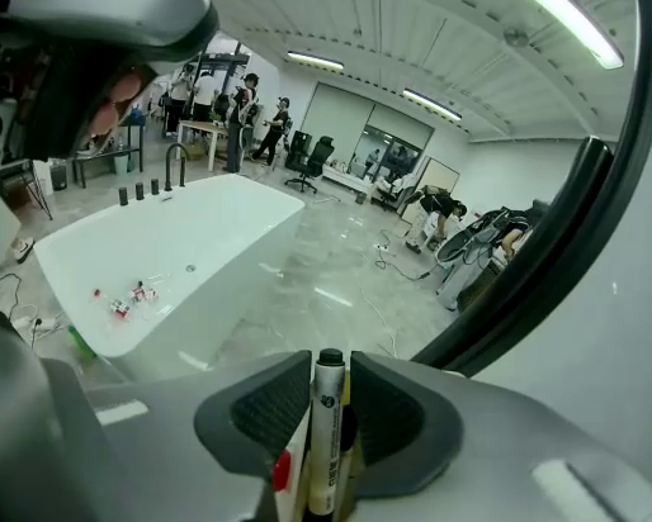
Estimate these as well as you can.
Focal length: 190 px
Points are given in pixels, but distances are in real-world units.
straight-line distance the point at x=384, y=330 to the point at x=464, y=265: 1.26 m
less depth (the point at x=284, y=366 vs the point at x=419, y=313): the point at x=284, y=366
camera range to the point at x=464, y=265: 1.87 m
